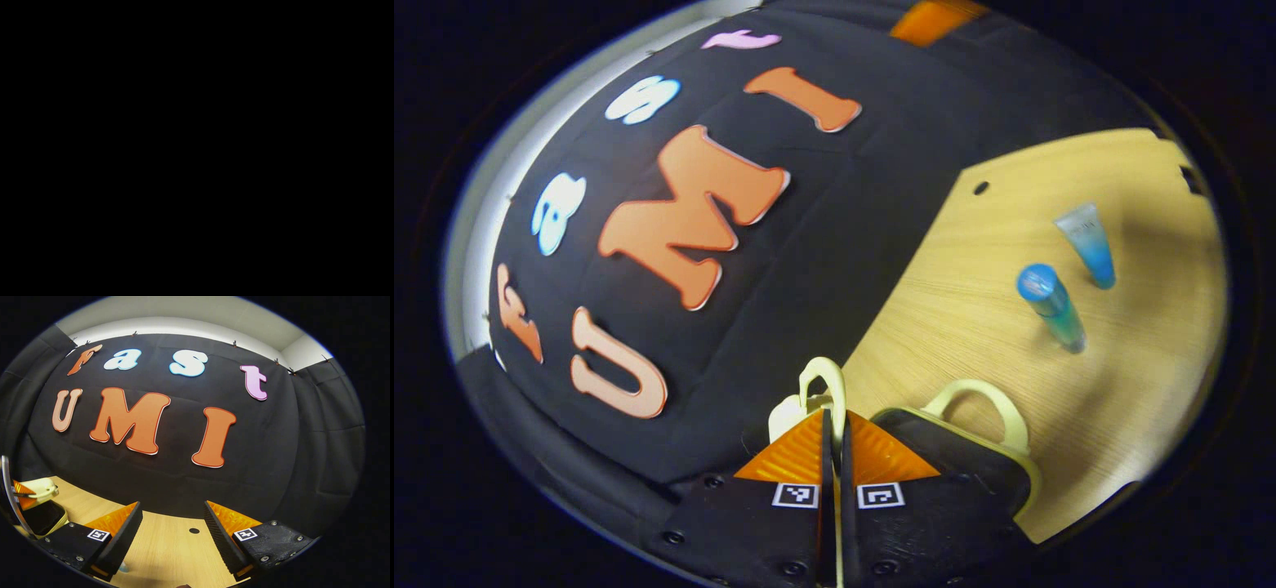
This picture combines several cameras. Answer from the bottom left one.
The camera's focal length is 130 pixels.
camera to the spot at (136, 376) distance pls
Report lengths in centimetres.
~55.0 cm

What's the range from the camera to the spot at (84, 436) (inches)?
~19.3 in

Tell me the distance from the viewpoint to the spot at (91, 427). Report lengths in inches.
~19.6 in

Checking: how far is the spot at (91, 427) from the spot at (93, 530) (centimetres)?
~64.5 cm

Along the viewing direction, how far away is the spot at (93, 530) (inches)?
~2.0 in

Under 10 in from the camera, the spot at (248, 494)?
No

